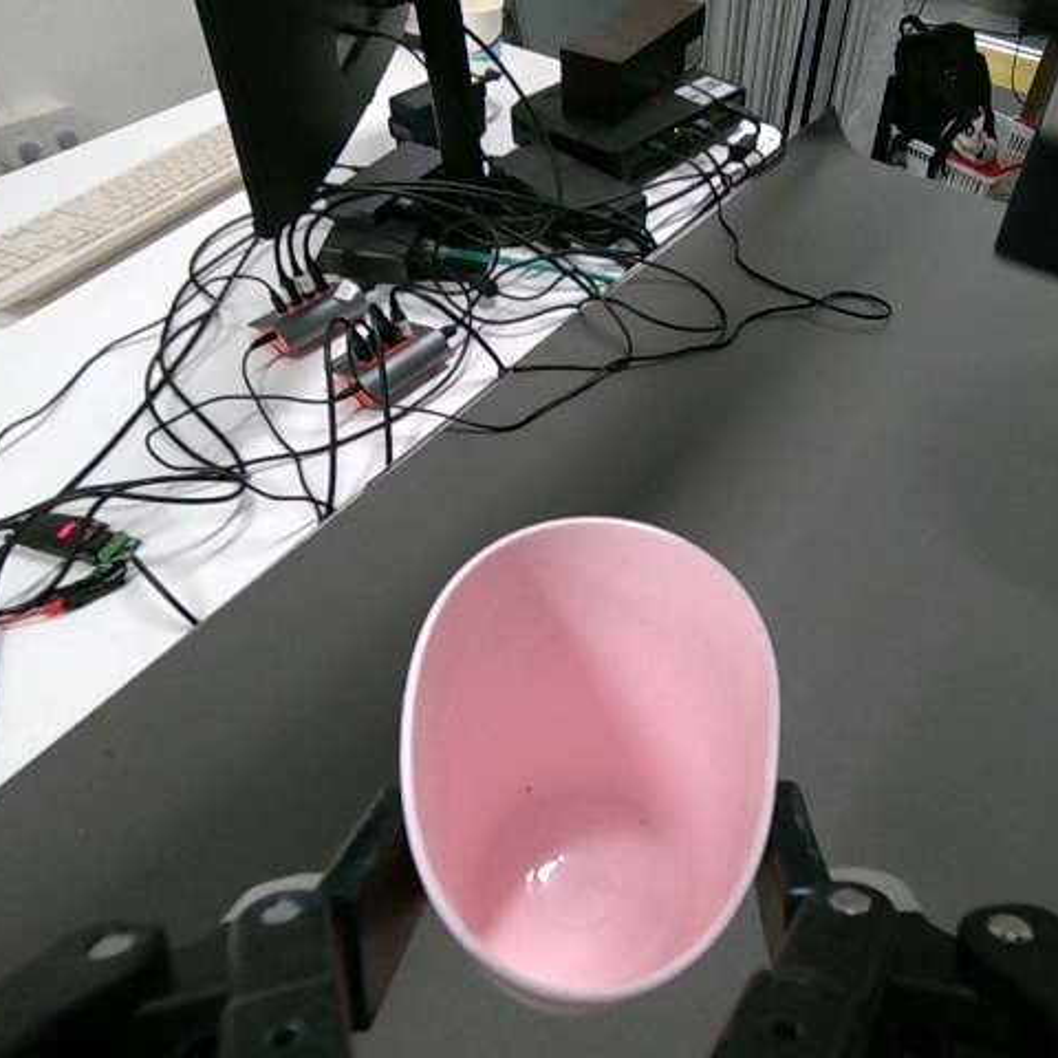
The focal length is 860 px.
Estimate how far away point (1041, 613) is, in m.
0.631
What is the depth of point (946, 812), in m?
0.530
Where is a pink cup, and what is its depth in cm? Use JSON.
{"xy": [587, 743], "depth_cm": 19.8}
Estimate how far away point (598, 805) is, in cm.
20.9
